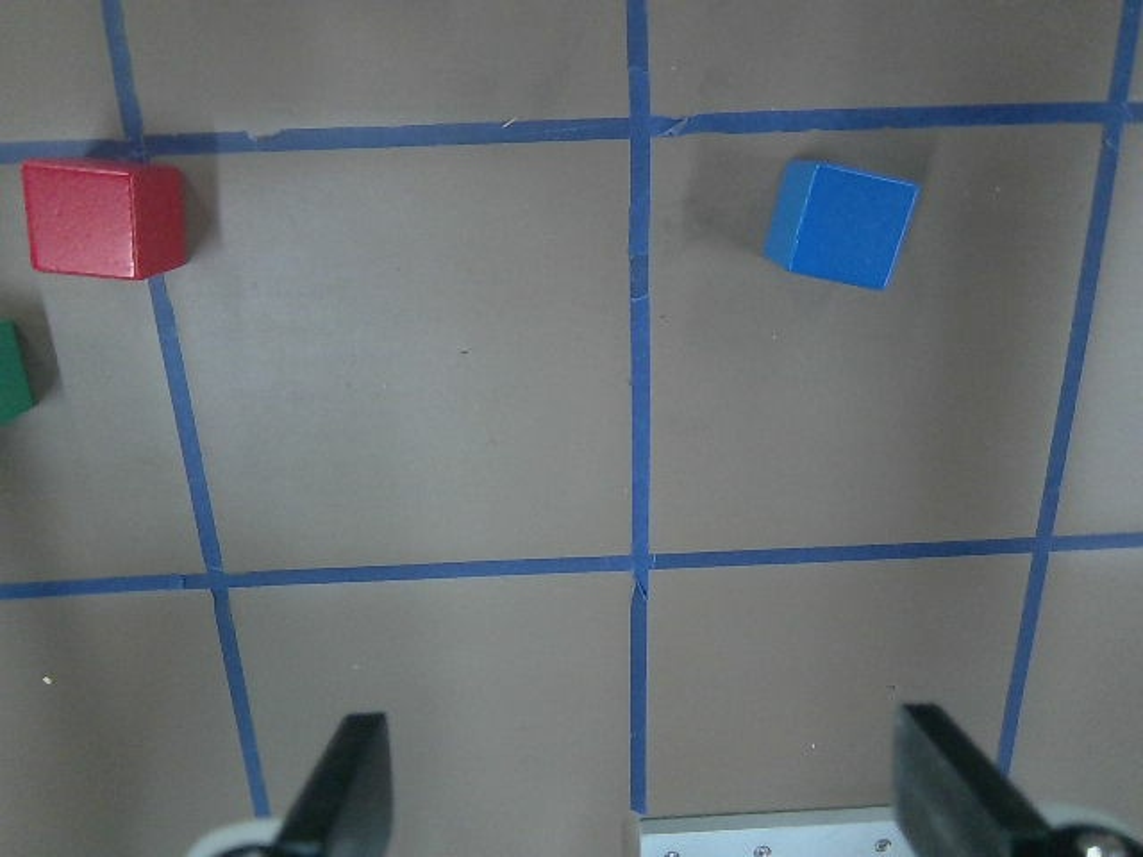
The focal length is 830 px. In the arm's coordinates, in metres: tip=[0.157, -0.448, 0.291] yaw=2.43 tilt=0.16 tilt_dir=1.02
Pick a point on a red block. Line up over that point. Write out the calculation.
Red block: at (104, 218)
Where the gripper would land: (582, 388)
Offset right in the image ≈ -0.211 m
Offset up in the image ≈ 0.095 m
Image right, in the arm's axes = (cos(yaw), sin(yaw)) = (cos(2.43), sin(2.43)) = (-0.757, 0.653)
Image up, in the arm's axes = (-sin(yaw), cos(yaw)) = (-0.653, -0.757)
Move = offset right * image right + offset up * image up = -0.211 * (-0.757, 0.653) + 0.095 * (-0.653, -0.757) = (0.098, -0.210) m
Goal = tip + move = (0.157, -0.448) + (0.098, -0.210) = (0.255, -0.658) m
Length of the move = sqrt(0.098^2 + (-0.210)^2) = 0.232 m
Lined up before the move (within 0.02 m)? 0.232 >= 0.02, so no
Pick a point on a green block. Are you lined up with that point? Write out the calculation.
Green block: at (13, 379)
Where the gripper would land: (582, 388)
Offset right in the image ≈ -0.294 m
Offset up in the image ≈ 0.016 m
Image right, in the arm's axes = (cos(yaw), sin(yaw)) = (cos(2.43), sin(2.43)) = (-0.757, 0.653)
Image up, in the arm's axes = (-sin(yaw), cos(yaw)) = (-0.653, -0.757)
Move = offset right * image right + offset up * image up = -0.294 * (-0.757, 0.653) + 0.016 * (-0.653, -0.757) = (0.212, -0.204) m
Goal = tip + move = (0.157, -0.448) + (0.212, -0.204) = (0.369, -0.652) m
Length of the move = sqrt(0.212^2 + (-0.204)^2) = 0.294 m
Lined up (within 0.02 m)? 0.294 >= 0.02, so no
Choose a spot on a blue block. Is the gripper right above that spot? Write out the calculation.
Blue block: at (840, 224)
Where the gripper would land: (582, 388)
Offset right in the image ≈ 0.116 m
Offset up in the image ≈ 0.086 m
Image right, in the arm's axes = (cos(yaw), sin(yaw)) = (cos(2.43), sin(2.43)) = (-0.757, 0.653)
Image up, in the arm's axes = (-sin(yaw), cos(yaw)) = (-0.653, -0.757)
Move = offset right * image right + offset up * image up = 0.116 * (-0.757, 0.653) + 0.086 * (-0.653, -0.757) = (-0.144, 0.011) m
Goal = tip + move = (0.157, -0.448) + (-0.144, 0.011) = (0.013, -0.437) m
Length of the move = sqrt((-0.144)^2 + 0.011^2) = 0.144 m
Lined up (within 0.02 m)? 0.144 >= 0.02, so no
